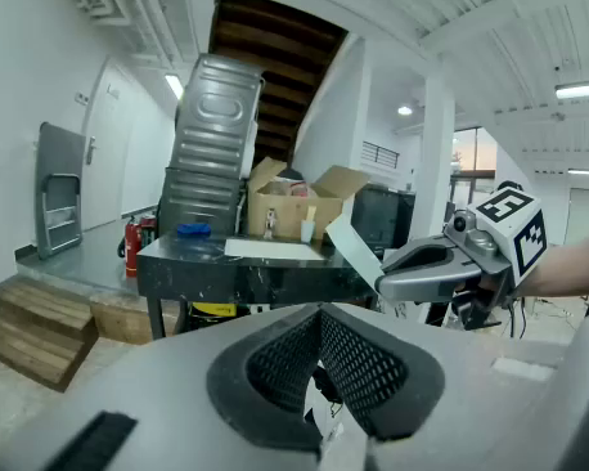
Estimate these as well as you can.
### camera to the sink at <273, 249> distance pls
approx. 91.9 centimeters

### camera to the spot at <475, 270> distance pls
approx. 13.8 centimeters

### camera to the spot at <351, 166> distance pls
approx. 141.9 centimeters

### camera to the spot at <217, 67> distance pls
approx. 100.8 centimeters

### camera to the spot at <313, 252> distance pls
approx. 94.3 centimeters

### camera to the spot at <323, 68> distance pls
approx. 159.6 centimeters

